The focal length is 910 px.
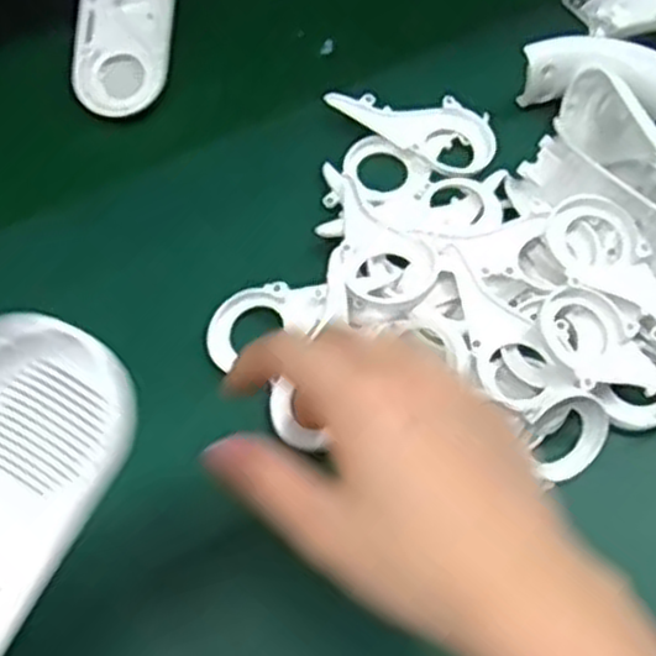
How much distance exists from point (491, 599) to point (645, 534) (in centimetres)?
18.2

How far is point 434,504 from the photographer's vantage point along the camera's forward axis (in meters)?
0.266

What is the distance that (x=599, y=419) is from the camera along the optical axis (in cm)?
41.1

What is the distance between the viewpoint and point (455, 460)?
272 mm

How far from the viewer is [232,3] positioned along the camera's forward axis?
0.567 meters

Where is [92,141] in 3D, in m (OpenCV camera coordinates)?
(-0.133, -0.105, 0.516)

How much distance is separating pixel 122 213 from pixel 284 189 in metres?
0.088

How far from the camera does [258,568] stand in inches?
15.13

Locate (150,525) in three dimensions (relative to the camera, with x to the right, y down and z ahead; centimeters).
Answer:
(-7.6, 8.4, 38.7)

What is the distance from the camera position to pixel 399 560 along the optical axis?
26.5 cm

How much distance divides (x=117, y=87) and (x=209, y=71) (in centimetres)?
5.5

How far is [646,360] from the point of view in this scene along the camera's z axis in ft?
1.401

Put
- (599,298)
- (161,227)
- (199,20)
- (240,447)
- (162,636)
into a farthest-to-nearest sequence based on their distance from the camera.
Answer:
(199,20)
(161,227)
(599,298)
(162,636)
(240,447)

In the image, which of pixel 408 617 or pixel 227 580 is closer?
pixel 408 617

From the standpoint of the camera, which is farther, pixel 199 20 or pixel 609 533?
pixel 199 20

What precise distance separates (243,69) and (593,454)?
0.298 m

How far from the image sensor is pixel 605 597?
26.9cm

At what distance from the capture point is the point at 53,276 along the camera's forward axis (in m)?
0.470

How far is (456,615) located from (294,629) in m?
0.137

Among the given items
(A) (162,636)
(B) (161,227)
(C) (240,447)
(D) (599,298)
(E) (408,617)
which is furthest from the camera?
(B) (161,227)

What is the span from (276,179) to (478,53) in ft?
0.521

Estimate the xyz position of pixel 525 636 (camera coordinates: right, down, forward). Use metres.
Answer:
(0.056, 0.087, 0.255)

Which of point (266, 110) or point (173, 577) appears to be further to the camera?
point (266, 110)
